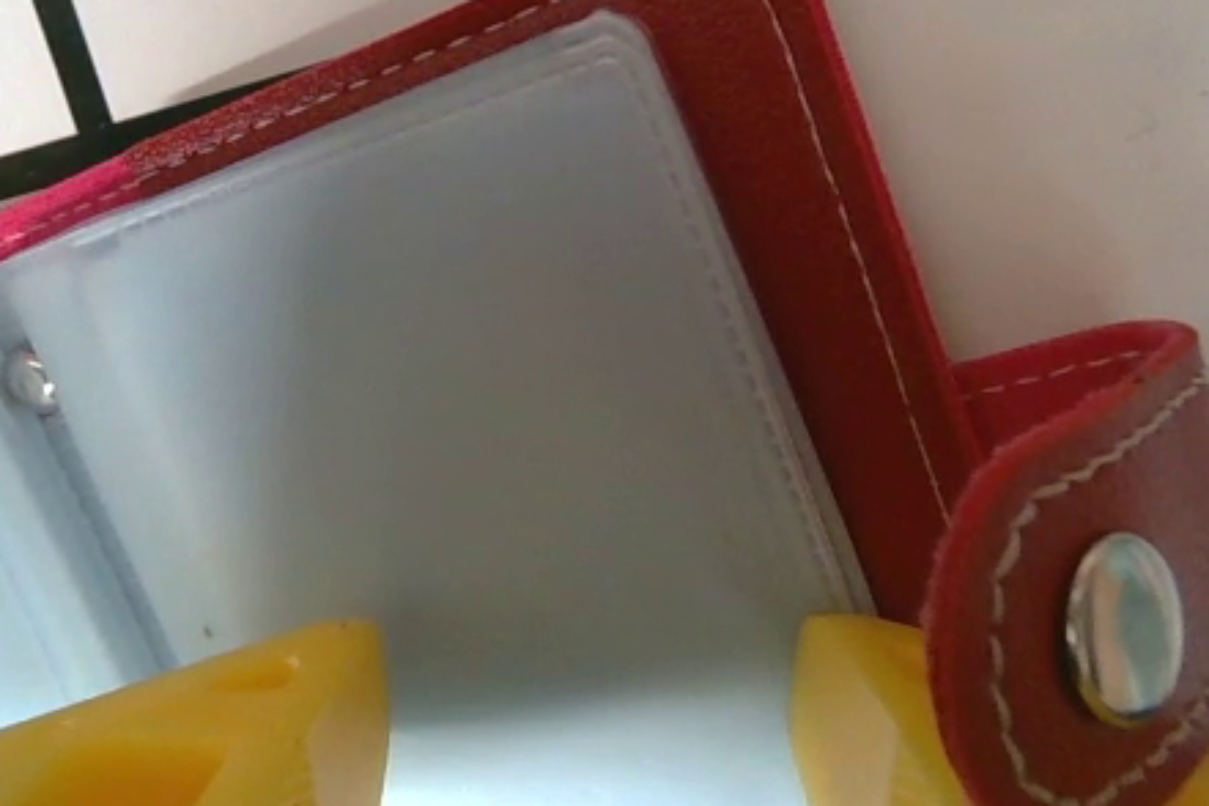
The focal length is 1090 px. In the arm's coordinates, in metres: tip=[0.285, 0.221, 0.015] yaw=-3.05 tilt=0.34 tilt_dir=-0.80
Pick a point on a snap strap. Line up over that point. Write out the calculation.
Snap strap: at (1095, 618)
Going straight down, the gripper lands at: (596, 671)
Offset right in the image: about 0.032 m
Offset up in the image: about 0.023 m
Image right, in the arm's axes = (cos(yaw), sin(yaw)) = (cos(-3.05), sin(-3.05)) = (-0.996, -0.091)
Image up, in the arm's axes = (-sin(yaw), cos(yaw)) = (0.091, -0.996)
Move = offset right * image right + offset up * image up = 0.032 * (-0.996, -0.091) + 0.023 * (0.091, -0.996) = (-0.030, -0.026) m
Target = tip + move = (0.285, 0.221) + (-0.030, -0.026) = (0.255, 0.195) m
Distance to move = sqrt((-0.030)^2 + (-0.026)^2) = 0.040 m
Lined up before moving (within 0.02 m)? 0.040 >= 0.02, so no
